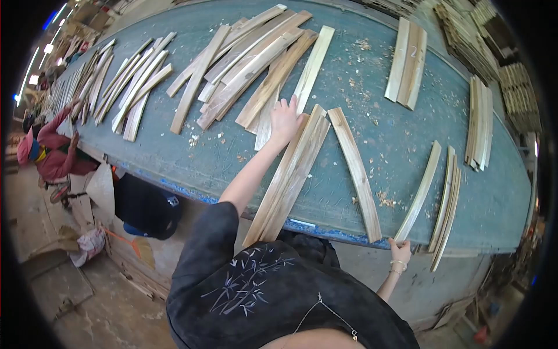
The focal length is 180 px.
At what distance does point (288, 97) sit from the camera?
0.493 m

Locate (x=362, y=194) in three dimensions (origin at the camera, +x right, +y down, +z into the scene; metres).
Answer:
(0.238, 0.053, 0.467)

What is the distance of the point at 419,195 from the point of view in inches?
17.57

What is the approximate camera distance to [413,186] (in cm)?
48.9

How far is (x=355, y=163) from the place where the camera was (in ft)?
1.552

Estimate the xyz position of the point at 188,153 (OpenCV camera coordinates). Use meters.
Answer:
(-0.300, -0.074, 0.538)

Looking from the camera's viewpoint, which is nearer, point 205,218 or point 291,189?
point 205,218

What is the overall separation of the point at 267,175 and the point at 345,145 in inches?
9.47

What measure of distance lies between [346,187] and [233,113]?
41.6 centimetres

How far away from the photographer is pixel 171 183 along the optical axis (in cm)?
57.8

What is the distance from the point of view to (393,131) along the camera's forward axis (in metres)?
0.486

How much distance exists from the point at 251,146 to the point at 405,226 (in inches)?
21.29

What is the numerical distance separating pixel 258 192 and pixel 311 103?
0.309 metres

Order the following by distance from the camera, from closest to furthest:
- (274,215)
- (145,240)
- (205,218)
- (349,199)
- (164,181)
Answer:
1. (205,218)
2. (274,215)
3. (349,199)
4. (164,181)
5. (145,240)

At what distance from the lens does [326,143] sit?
510mm

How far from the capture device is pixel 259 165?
384 millimetres

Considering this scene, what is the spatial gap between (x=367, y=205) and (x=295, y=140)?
27.6 centimetres

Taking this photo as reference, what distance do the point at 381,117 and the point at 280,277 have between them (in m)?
0.538

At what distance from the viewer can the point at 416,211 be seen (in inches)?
17.42

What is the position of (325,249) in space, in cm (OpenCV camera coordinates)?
(13.2, 20.7, 46.5)

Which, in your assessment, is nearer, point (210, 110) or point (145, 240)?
point (210, 110)

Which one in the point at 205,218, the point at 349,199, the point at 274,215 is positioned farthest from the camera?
the point at 349,199

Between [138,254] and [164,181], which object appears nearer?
[164,181]
